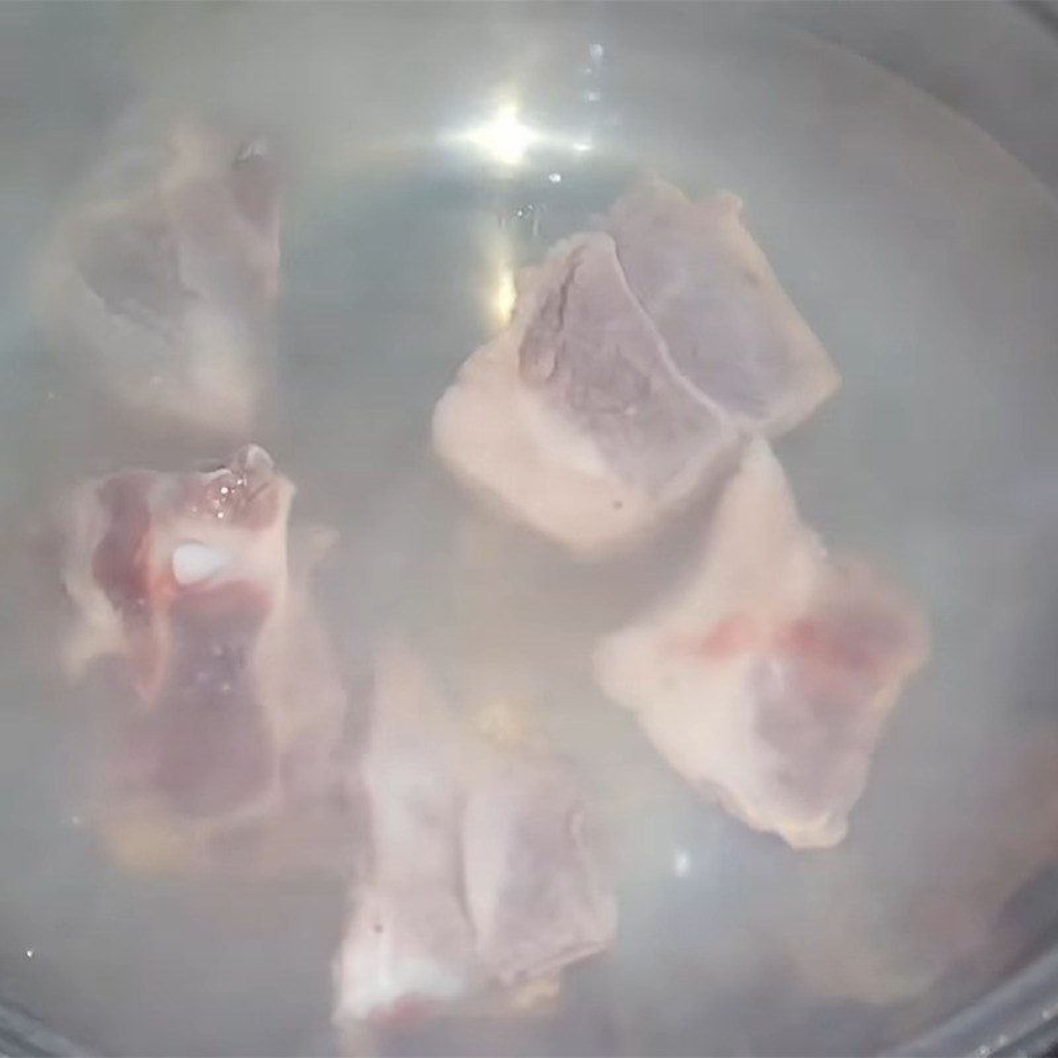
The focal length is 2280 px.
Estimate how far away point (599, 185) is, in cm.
41.9
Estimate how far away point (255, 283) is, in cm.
40.5
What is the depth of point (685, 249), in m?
0.404
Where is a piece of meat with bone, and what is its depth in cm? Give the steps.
Location: (770, 665)
Opposite edges: (750, 443), (790, 844)
Size in the image = sqrt((790 - 750)^2 + (844 - 443)^2) = 403 px
Real size ≈ 6.5 cm
Distance = focal length * real size / size in the image = 2280 * 6.5 / 403 = 36.8 cm
